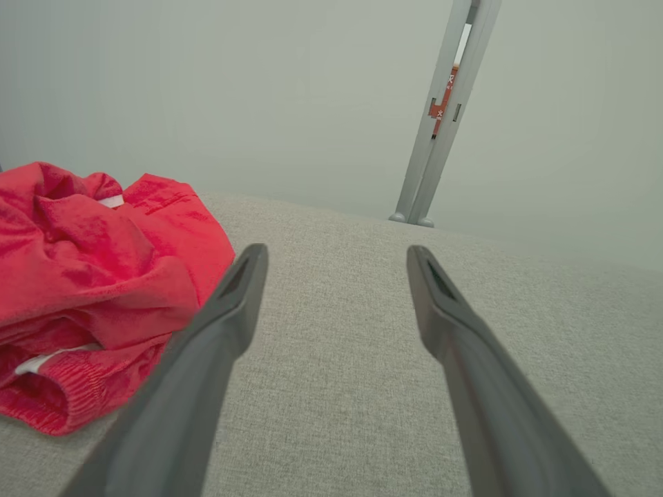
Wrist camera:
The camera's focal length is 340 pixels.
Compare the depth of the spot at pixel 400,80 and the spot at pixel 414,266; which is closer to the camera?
the spot at pixel 414,266

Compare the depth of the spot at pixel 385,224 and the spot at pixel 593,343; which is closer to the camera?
the spot at pixel 593,343

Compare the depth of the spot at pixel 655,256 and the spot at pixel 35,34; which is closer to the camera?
the spot at pixel 35,34

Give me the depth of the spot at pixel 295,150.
72.2 cm

